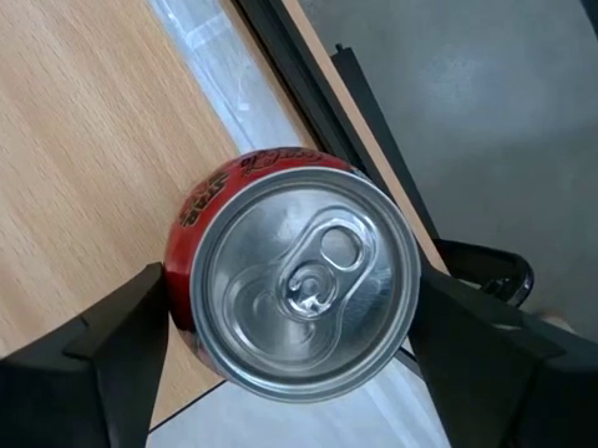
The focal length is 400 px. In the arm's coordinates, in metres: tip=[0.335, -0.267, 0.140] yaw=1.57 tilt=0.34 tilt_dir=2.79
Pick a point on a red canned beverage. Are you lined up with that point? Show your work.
Red canned beverage: at (295, 280)
Where the gripper would land: (288, 291)
Error right in the picture ≈ -0.001 m
Error up in the picture ≈ 0.005 m
Picture right, in the arm's axes = (cos(yaw), sin(yaw)) = (cos(1.57), sin(1.57)) = (0.001, 1.000)
Picture up, in the arm's axes = (-sin(yaw), cos(yaw)) = (-1.000, 0.001)
Move = error right × picture right + error up × picture up = -0.001 × (0.001, 1.000) + 0.005 × (-1.000, 0.001) = (-0.005, -0.001) m
Target = tip + move = (0.335, -0.267) + (-0.005, -0.001) = (0.330, -0.268) m
Length of the move = √((-0.005)² + (-0.001)²) = 0.005 m
Lined up (within 0.02 m)? 0.005 < 0.02, so yes
